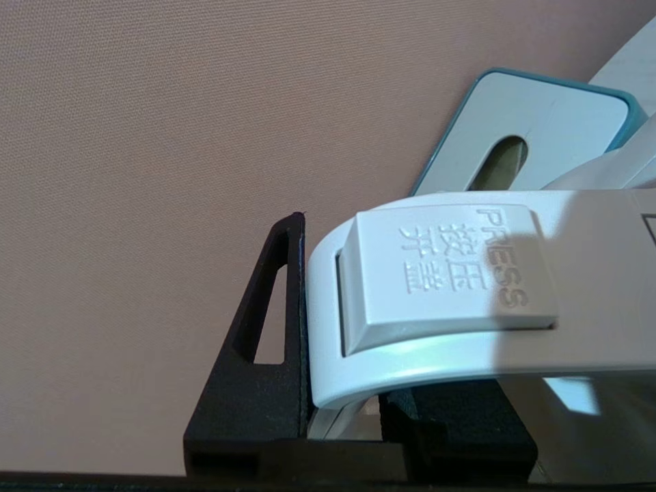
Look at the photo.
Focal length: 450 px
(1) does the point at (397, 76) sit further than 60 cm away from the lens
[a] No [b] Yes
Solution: [a]
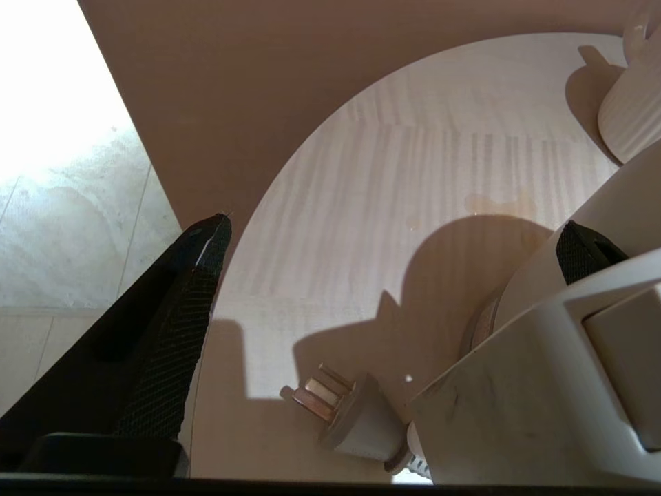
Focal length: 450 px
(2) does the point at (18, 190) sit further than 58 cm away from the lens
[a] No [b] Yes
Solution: [b]
